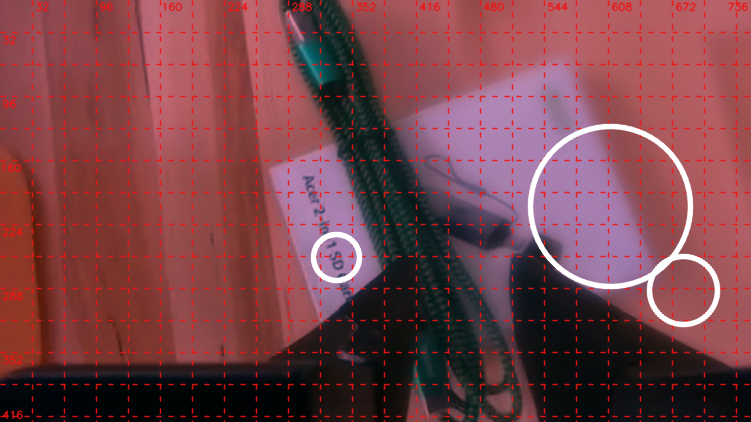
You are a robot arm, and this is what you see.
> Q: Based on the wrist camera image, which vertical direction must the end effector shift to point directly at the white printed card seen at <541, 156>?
Up.
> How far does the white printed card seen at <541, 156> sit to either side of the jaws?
Right: 2.8 cm.
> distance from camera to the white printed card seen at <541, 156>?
15.6 cm.
